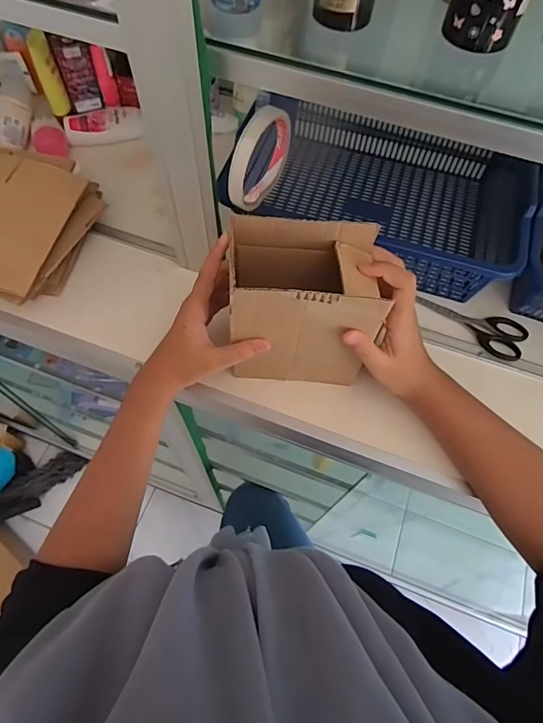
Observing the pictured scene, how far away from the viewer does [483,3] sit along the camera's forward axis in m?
0.30

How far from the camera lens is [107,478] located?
419 mm

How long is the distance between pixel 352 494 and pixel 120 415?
3.667 feet

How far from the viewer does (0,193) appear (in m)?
0.47

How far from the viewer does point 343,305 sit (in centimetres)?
34.8

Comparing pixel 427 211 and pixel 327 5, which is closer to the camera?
pixel 327 5

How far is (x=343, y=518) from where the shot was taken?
1.37 meters

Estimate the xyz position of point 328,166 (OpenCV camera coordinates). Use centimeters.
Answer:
(8.2, -28.3, 62.9)

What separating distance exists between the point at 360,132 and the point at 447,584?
51.66 inches

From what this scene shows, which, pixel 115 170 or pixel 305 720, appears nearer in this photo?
pixel 305 720

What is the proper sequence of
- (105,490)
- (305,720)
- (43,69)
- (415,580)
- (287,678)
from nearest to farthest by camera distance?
(305,720) → (287,678) → (105,490) → (43,69) → (415,580)

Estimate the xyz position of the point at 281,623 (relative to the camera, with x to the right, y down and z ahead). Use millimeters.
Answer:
(6, 156, 258)

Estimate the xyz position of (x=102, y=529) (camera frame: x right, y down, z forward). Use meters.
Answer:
(-0.161, 0.161, 0.414)

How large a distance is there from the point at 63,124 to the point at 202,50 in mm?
404

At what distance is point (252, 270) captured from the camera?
0.43 m

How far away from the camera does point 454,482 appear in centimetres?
43.4

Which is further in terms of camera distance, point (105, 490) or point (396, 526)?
point (396, 526)

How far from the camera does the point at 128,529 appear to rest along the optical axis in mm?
436

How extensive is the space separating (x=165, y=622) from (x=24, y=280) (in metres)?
0.37

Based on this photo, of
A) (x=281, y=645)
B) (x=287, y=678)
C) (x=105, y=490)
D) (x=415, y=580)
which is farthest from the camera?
(x=415, y=580)

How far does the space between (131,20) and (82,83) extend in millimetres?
379

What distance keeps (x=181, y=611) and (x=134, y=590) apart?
2.57 inches

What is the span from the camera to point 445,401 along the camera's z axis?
16.79 inches
